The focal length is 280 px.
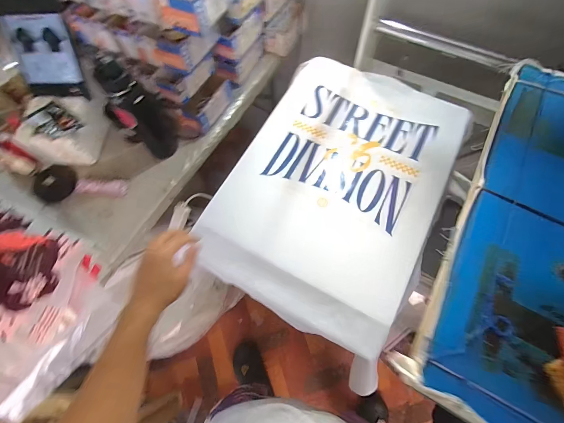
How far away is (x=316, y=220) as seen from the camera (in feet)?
1.818

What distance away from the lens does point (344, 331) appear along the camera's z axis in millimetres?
475

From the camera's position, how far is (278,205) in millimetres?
563

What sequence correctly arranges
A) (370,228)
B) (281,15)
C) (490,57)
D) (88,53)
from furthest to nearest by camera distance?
1. (281,15)
2. (88,53)
3. (490,57)
4. (370,228)

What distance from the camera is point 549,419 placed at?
0.304 metres

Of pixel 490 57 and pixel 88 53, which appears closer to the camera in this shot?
pixel 490 57

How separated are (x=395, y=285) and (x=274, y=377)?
994 mm

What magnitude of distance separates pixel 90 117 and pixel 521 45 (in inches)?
43.77

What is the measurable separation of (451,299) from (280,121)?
1.577 feet

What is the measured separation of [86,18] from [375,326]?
93.0 cm

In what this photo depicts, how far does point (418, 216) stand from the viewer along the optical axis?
1.753 feet

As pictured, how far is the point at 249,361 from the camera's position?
3.951ft

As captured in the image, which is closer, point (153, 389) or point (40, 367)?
point (40, 367)

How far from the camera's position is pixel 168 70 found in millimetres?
671

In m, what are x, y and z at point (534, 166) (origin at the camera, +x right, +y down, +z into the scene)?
(0.405, -0.073, 0.444)

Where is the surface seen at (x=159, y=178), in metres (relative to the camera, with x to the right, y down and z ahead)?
(-0.336, -0.091, 0.757)

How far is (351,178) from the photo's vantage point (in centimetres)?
57.4

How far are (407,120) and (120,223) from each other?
0.734m

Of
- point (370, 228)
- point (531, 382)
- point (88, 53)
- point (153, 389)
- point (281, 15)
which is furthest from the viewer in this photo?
point (153, 389)

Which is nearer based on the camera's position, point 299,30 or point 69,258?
point 69,258

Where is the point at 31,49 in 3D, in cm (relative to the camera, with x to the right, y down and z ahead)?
(-60.5, -39.2, 66.9)

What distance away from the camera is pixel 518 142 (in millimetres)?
464

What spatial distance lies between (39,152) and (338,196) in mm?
800
